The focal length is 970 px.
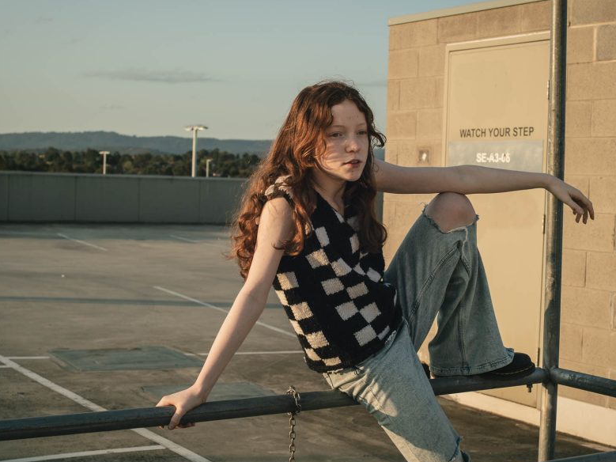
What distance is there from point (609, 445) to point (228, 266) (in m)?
14.9

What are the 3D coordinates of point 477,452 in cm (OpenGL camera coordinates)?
(128, -167, -734)

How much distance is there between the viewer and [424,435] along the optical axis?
108 inches

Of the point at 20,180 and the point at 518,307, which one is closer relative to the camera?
the point at 518,307

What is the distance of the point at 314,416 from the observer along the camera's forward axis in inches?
328

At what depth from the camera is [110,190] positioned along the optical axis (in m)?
33.9

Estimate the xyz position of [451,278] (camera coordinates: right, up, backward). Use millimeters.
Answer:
(441, -145, -2997)

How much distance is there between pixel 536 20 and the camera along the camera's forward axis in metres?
8.10

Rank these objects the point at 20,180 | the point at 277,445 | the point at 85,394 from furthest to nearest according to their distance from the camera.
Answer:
the point at 20,180, the point at 85,394, the point at 277,445

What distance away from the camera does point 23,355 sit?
414 inches

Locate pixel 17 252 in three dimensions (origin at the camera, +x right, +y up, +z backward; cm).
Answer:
(-664, -50, -2234)

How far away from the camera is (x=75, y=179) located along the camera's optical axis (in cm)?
3327

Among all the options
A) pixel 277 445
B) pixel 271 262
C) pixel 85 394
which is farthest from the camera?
pixel 85 394

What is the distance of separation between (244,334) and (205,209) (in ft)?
111

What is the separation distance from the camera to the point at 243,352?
440 inches

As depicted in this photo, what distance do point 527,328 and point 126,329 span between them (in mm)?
6001

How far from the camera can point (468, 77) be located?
343 inches

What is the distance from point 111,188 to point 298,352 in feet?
77.6

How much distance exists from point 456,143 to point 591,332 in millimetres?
2206

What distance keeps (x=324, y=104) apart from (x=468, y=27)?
6.30m

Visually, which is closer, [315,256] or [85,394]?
[315,256]

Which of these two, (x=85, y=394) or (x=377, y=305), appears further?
(x=85, y=394)

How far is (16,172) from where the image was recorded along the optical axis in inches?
1248
